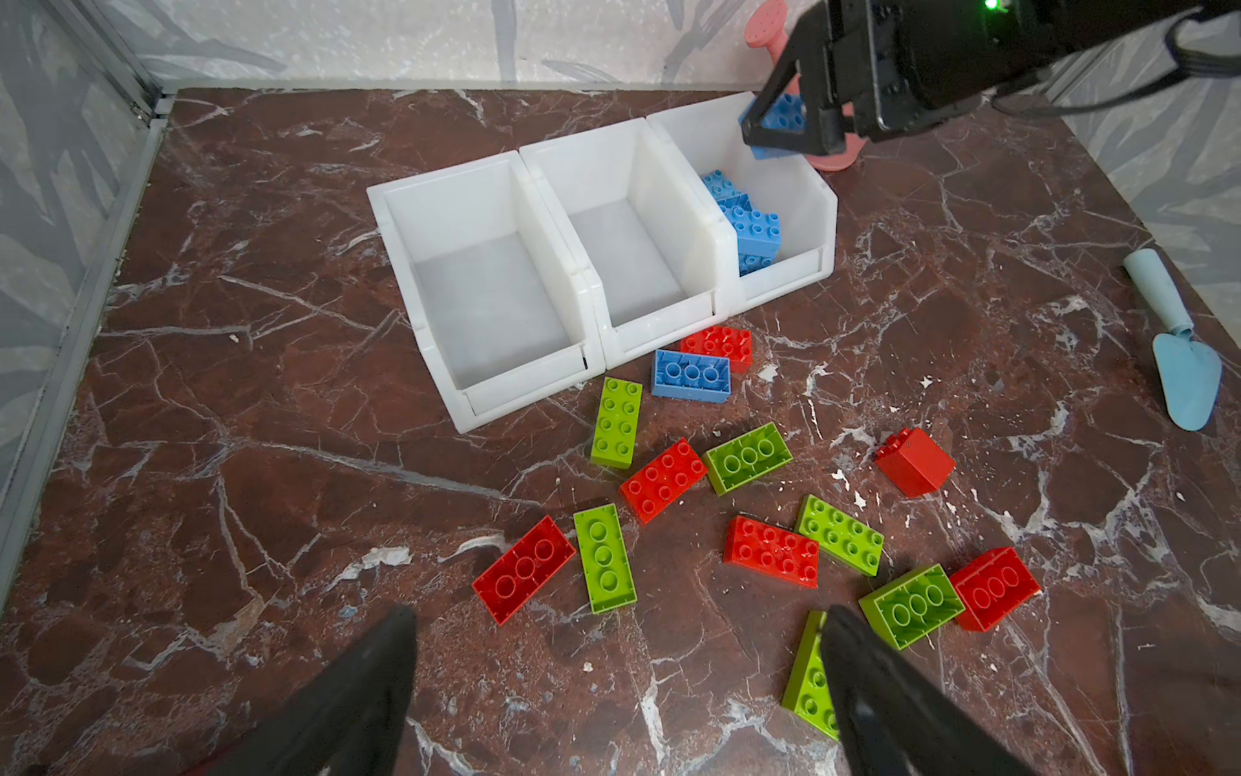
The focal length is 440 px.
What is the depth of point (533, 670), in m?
0.29
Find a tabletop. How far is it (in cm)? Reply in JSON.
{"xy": [269, 471], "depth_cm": 31.7}
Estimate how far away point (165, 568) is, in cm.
28.6
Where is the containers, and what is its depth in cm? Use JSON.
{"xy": [721, 262], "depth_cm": 35.6}
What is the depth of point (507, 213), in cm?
39.9
